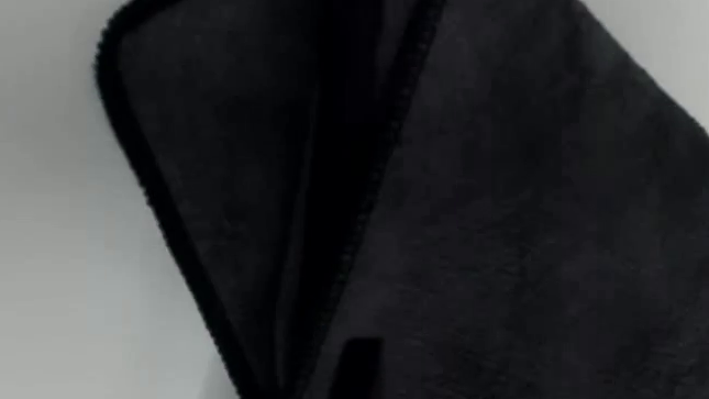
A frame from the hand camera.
(1) What depth would a depth sensor at the camera report for point column 287, row 322 (centimeters)? Leave out the unit.
Solution: 20.9
(2) Give the depth of point column 502, row 247 relative to the camera. Measure in centimeters. Leave out the unit.
Solution: 20.1
(3) Give an estimate of the distance between point column 497, row 184 and point column 157, row 157. Measure in centimeters. Leave out the unit.
Solution: 8.7
(4) What's the camera depth reading for point column 665, row 11 (centimeters)? Leave out the unit.
Solution: 21.6
